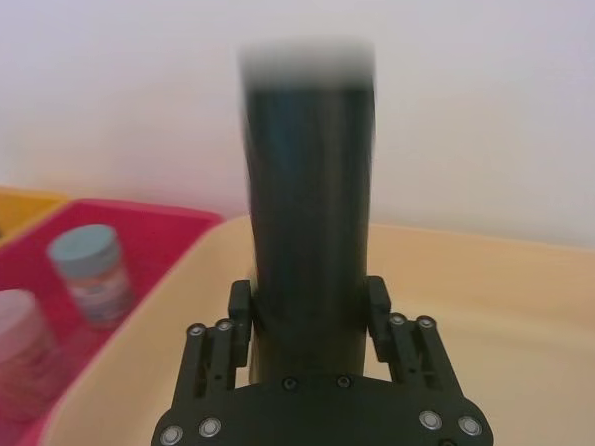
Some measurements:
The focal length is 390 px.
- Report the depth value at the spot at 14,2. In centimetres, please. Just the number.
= 36.4
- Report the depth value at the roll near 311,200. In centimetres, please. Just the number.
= 12.8
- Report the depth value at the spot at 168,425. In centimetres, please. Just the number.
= 10.1
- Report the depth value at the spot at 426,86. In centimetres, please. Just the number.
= 28.7
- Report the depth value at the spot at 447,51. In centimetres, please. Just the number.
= 26.8
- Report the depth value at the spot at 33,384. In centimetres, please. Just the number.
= 25.8
